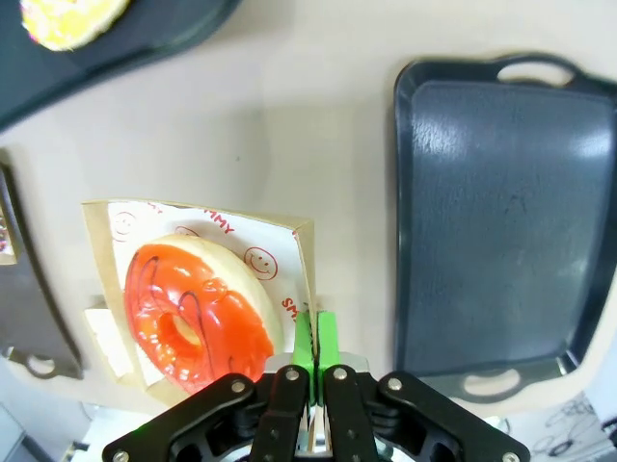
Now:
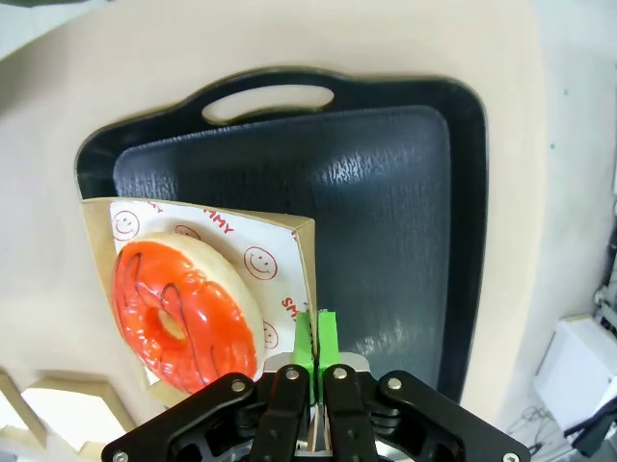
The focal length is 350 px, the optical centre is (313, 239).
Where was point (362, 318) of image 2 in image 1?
[557, 242]
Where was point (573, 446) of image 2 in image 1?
[610, 438]
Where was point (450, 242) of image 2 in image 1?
[611, 191]
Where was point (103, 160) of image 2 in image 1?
[410, 86]
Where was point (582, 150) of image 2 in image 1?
out of view
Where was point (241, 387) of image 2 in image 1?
on the gripper
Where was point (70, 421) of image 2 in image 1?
hidden
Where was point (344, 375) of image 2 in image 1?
on the gripper
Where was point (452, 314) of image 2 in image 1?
[605, 246]
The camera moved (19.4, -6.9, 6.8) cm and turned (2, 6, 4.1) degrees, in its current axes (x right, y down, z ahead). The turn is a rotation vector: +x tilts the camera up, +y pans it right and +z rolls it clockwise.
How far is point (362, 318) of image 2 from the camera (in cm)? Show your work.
In image 1: (557, 242)
Lens distortion: too large to triangulate
Estimated depth ~ 28.4 cm
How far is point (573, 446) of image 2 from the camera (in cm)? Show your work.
In image 1: (610, 438)
Lens distortion: too large to triangulate
Estimated depth ~ 115.4 cm
